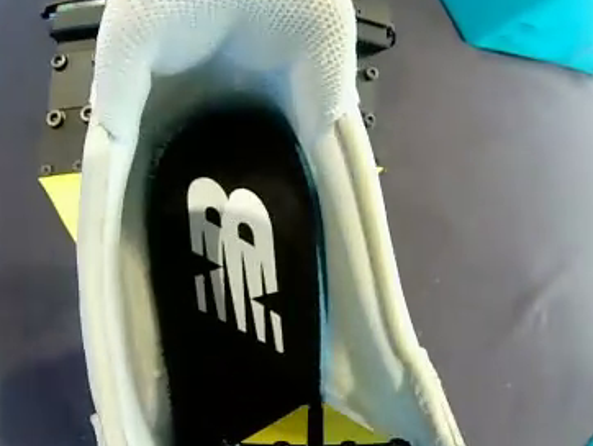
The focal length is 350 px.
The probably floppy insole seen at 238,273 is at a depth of 11cm.
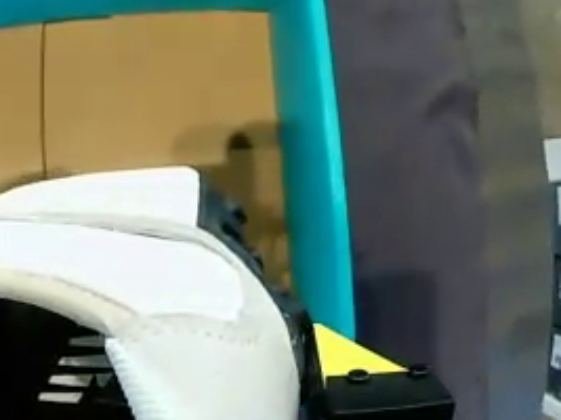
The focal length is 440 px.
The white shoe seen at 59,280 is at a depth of 7cm.
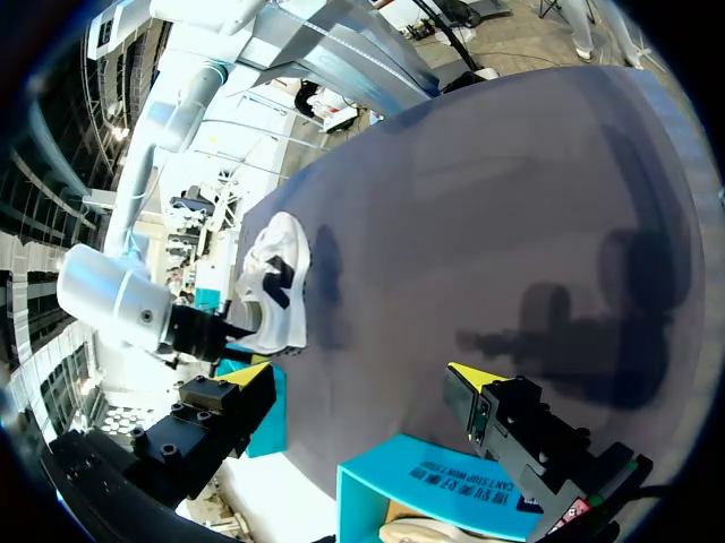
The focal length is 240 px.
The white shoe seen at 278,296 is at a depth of 40cm.
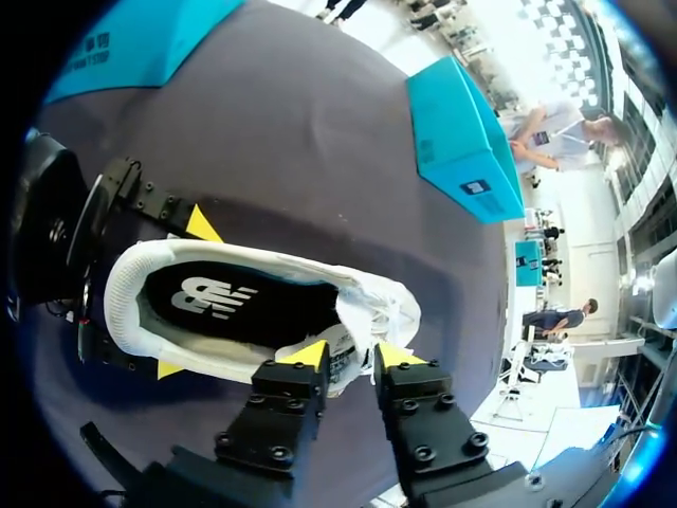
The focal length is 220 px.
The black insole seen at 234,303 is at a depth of 14cm.
